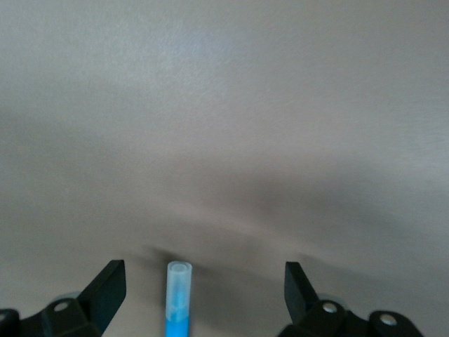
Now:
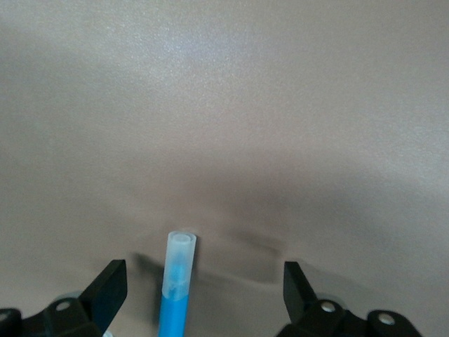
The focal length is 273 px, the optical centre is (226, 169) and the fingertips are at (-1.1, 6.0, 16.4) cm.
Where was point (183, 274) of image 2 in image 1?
[182, 299]
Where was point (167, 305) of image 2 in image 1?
[170, 325]
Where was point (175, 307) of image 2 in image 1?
[177, 326]
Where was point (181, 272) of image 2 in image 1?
[180, 298]
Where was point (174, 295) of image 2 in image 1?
[175, 317]
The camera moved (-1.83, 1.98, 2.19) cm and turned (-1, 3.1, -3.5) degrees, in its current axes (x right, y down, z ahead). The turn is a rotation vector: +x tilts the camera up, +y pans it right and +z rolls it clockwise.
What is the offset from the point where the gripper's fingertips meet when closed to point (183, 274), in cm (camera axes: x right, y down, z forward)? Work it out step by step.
Match in image 1: (182, 299)
Lens distortion: small
With the camera's turn undone = (182, 299) rotated by (1, -3.1, 3.5) degrees = (159, 291)
Parallax in x = 159 - 183 = -24 px
Pixels from centre = 159 - 226 = -67 px
Depth = (focal length · move right - pixels from centre · move ahead) / parallax = (273 · (-1.83) - (-67) · 2.19) / (-24) = (-499.59 - (-146.73)) / (-24) = -352.86 / (-24) = 14.7 cm
Right of the camera = (x - centre x) · depth / focal length = (183 - 226) · 14.7 / 273 = -2.3 cm
Down from the camera = (y - centre y) · depth / focal length = (274 - 169) · 14.7 / 273 = 5.7 cm
From the fingertips = (right, down, depth) - fingertips = (-2.3, 5.7, 14.7) - (-1.1, 6.0, 16.4) = (-1.2, -0.3, -1.7) cm
Is that point where the fingertips would close? yes
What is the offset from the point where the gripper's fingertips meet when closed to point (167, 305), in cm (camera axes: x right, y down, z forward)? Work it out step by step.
Match in image 1: (170, 325)
Lens distortion: small
With the camera's turn undone = (170, 325) rotated by (1, -3.1, 3.5) degrees = (146, 317)
Parallax in x = 146 - 167 = -21 px
Pixels from centre = 146 - 226 = -80 px
Depth = (focal length · move right - pixels from centre · move ahead) / parallax = (273 · (-1.83) - (-80) · 2.19) / (-21) = (-499.59 - (-175.2)) / (-21) = -324.39 / (-21) = 15.4 cm
Right of the camera = (x - centre x) · depth / focal length = (167 - 226) · 15.4 / 273 = -3.3 cm
Down from the camera = (y - centre y) · depth / focal length = (305 - 169) · 15.4 / 273 = 7.7 cm
From the fingertips = (right, down, depth) - fingertips = (-3.3, 7.7, 15.4) - (-1.1, 6.0, 16.4) = (-2.2, 1.7, -1.0) cm
Is that point where the fingertips would close? maybe
